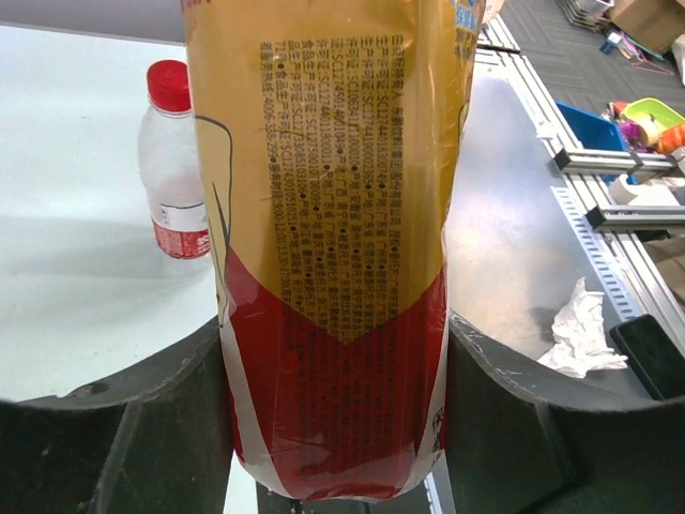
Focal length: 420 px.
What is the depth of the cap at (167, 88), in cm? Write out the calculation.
Real size ≈ 3.2 cm
Opposite edges: (165, 60), (170, 111)
Size in pixels = √((170 − 165)² + (111 − 60)²) = 51 px
Distance from the camera = focal length × real size ÷ size in pixels = 420 × 3.2 ÷ 51 = 26.4 cm
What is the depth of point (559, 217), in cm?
64.2
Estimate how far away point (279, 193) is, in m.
0.086
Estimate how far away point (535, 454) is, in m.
0.064
